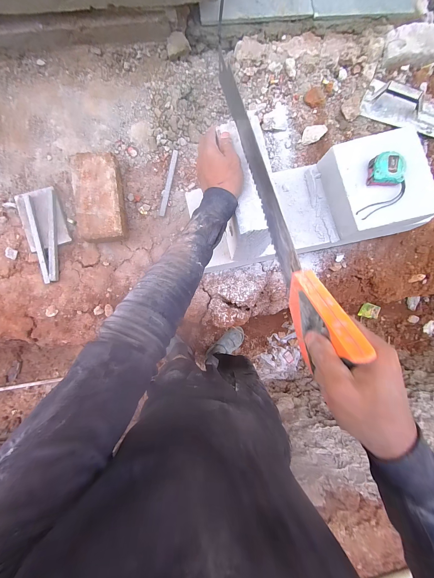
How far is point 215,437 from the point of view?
29.7 centimetres

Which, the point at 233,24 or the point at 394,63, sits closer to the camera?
the point at 233,24

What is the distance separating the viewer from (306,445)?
2.657 ft

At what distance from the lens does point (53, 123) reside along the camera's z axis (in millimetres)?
608

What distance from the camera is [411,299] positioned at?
4.385 feet

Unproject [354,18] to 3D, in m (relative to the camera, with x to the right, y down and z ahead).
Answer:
(0.372, -0.731, 0.626)

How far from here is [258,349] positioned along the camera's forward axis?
1.391 m

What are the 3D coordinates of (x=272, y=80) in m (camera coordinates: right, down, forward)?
(0.149, -0.566, 0.629)

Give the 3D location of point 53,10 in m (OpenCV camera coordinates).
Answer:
(-0.361, -0.614, 0.511)

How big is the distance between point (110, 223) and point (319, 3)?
80.5 centimetres

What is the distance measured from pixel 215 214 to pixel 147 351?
0.205m

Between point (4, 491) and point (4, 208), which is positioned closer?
point (4, 491)

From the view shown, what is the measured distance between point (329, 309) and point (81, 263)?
61.1 cm

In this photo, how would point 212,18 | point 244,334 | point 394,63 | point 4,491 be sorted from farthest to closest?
point 244,334
point 394,63
point 212,18
point 4,491

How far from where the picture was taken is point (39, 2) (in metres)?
0.495

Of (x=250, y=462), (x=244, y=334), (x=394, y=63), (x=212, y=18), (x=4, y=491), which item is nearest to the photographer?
(x=4, y=491)

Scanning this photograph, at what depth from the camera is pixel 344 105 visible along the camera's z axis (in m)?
0.656

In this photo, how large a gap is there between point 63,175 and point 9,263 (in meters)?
0.269

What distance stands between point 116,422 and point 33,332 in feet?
1.783

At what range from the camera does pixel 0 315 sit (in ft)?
1.921

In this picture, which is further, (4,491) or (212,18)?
(212,18)

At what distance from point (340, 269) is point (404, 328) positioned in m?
1.067

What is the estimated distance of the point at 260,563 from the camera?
0.529ft
